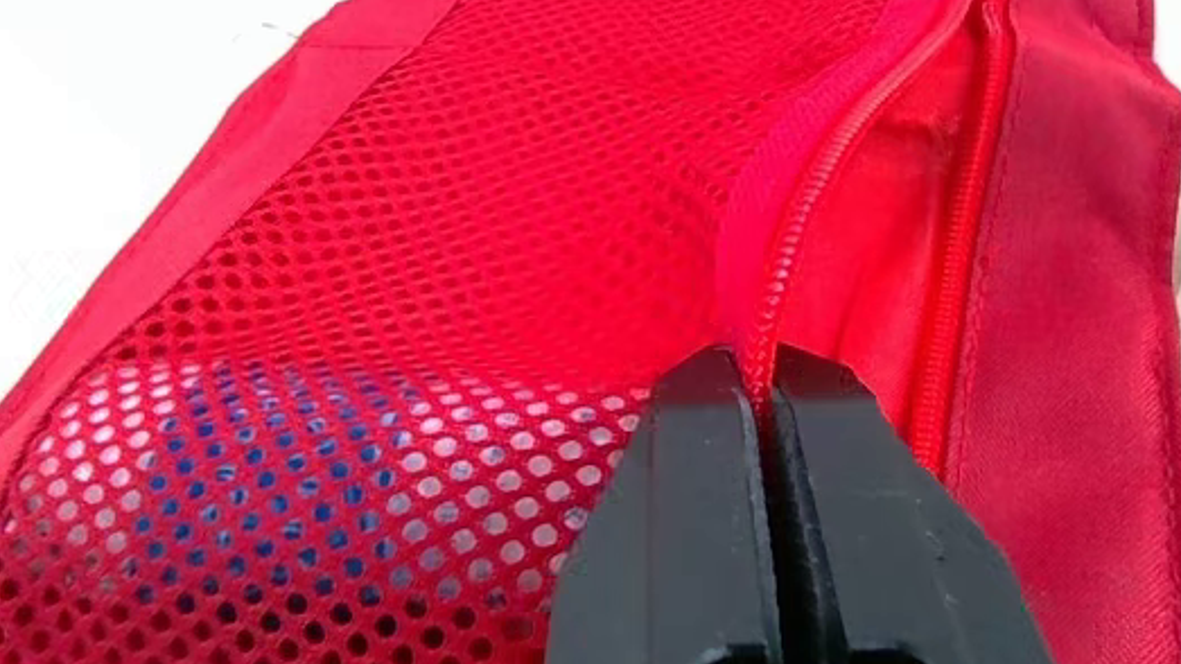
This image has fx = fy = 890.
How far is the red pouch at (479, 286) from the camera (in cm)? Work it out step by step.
True size ≈ 18.2 cm
Endpoints: (91, 286), (1170, 286)
Size in the image = 1170 - 91 = 1079 px
Distance = focal length × true size / size in the image = 890 × 18.2 / 1079 = 15.0 cm
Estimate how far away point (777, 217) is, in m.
0.100
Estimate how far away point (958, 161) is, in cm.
14.6
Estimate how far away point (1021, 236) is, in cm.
14.0
